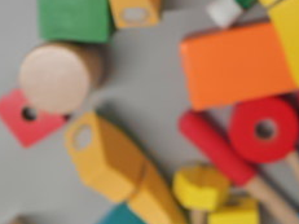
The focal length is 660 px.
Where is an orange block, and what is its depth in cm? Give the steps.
Pixel: (236, 65)
Endpoints: (230, 29), (245, 100)
Size in pixels = √((245 − 230)² + (100 − 29)²) = 73 px
True size ≈ 4.5 cm
Distance from the camera = focal length × true size / size in pixels = 660 × 4.5 / 73 = 40.7 cm
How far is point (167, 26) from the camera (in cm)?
42.0
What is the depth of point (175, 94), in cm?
43.3
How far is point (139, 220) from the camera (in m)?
0.450
